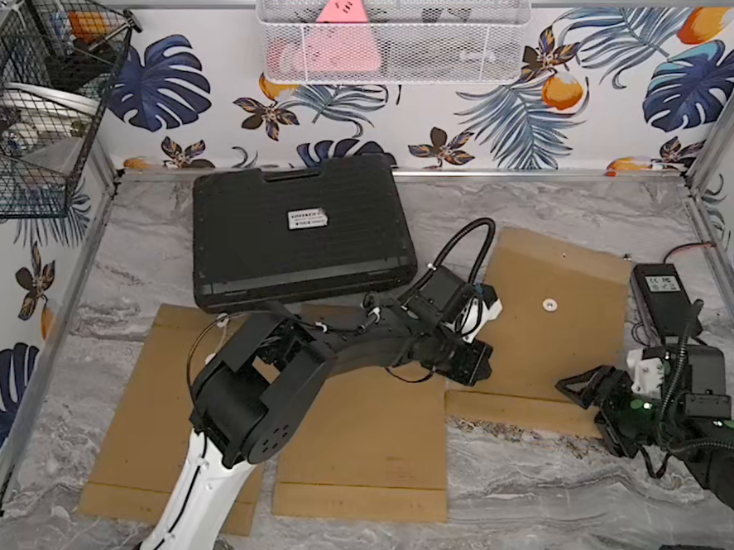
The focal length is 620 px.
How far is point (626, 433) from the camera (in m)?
0.77
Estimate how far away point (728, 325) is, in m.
1.03
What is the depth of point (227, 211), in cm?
108.5
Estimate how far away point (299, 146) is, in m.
1.24
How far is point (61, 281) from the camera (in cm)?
112.2
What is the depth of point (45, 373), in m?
1.02
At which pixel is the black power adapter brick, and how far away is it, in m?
(672, 311), 1.020 m
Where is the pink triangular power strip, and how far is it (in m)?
(341, 40), 0.930 m
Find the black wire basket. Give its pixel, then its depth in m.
(4, 126), 0.855 m
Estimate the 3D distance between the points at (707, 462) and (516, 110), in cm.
72.3
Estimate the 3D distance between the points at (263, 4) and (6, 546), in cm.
84.0
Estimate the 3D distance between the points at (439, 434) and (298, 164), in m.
0.63
